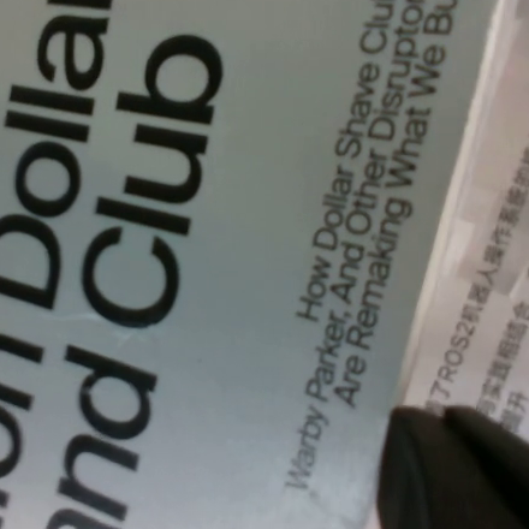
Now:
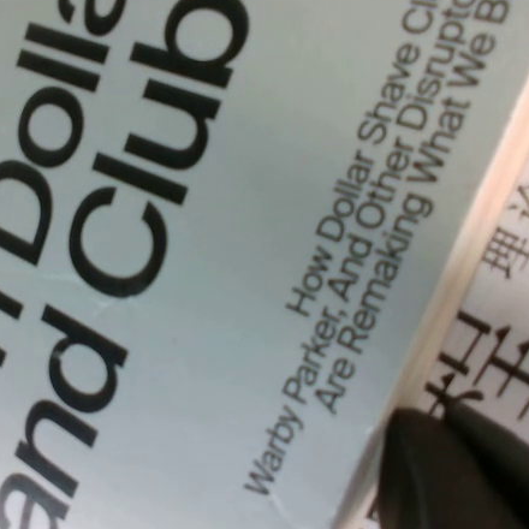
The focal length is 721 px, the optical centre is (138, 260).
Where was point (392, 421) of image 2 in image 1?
on the gripper
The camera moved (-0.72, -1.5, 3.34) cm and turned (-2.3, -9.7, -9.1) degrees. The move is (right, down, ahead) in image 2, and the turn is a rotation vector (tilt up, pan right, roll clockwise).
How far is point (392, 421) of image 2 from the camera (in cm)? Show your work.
Same point in image 1: it moves with the camera, so can't triangulate
Estimated depth ≈ 10.9 cm
